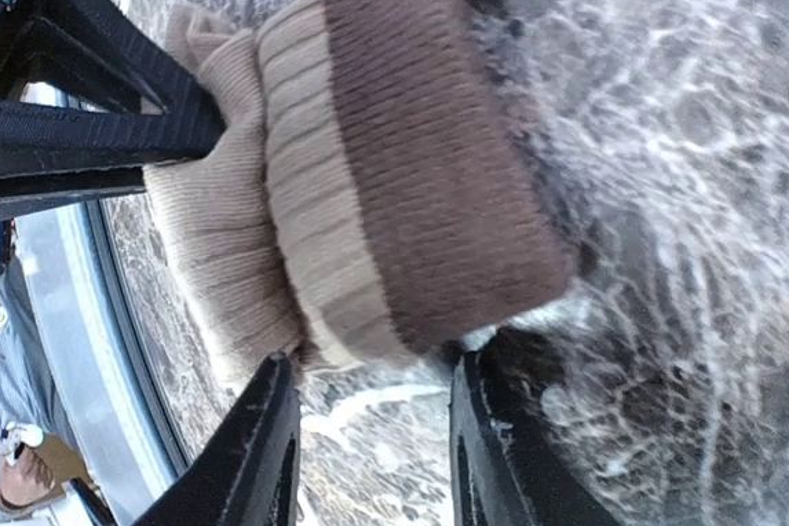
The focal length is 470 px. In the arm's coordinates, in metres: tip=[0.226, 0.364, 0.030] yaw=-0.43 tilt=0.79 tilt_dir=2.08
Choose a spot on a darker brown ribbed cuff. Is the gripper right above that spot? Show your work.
Darker brown ribbed cuff: pixel (470, 254)
Where the gripper would land: (407, 363)
Offset right in the image ≈ 0.011 m
Offset up in the image ≈ 0.022 m
Image right, in the arm's axes = (cos(yaw), sin(yaw)) = (cos(-0.43), sin(-0.43)) = (0.909, -0.417)
Image up, in the arm's axes = (-sin(yaw), cos(yaw)) = (0.417, 0.909)
Move = offset right × image right + offset up × image up = 0.011 × (0.909, -0.417) + 0.022 × (0.417, 0.909) = (0.019, 0.015) m
Goal = tip + move = (0.226, 0.364) + (0.019, 0.015) = (0.245, 0.379) m
Length of the move = √(0.019² + 0.015²) = 0.024 m
Lined up (within 0.02 m)? 0.024 ≥ 0.02, so no
